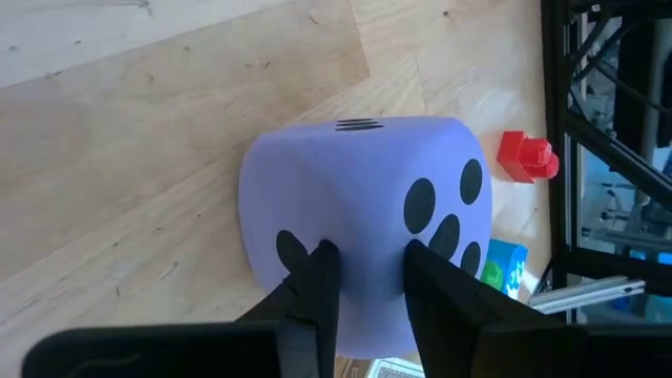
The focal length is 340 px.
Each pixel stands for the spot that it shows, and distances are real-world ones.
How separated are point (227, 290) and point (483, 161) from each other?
0.367ft

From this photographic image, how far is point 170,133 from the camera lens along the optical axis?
0.381ft

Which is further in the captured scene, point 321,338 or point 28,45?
point 28,45

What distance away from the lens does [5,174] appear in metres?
0.091

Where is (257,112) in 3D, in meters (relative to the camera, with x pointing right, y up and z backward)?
(-0.032, 0.032, -0.135)

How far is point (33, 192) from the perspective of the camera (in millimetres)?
95

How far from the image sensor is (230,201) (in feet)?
0.439

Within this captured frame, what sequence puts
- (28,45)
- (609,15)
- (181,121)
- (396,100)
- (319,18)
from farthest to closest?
(609,15), (396,100), (319,18), (181,121), (28,45)

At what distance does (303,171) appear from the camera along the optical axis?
0.340ft

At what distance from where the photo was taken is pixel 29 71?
91mm

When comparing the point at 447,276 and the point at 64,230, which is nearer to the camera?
the point at 447,276

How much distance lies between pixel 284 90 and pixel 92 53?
6.5 centimetres

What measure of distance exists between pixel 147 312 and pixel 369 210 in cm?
8.9

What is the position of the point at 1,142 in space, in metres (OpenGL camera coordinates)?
(-0.090, 0.013, -0.090)

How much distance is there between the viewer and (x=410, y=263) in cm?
9.2

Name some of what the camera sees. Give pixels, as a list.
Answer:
- red block (526, 155)

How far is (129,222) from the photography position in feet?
0.368

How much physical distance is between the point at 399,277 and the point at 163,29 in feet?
0.355
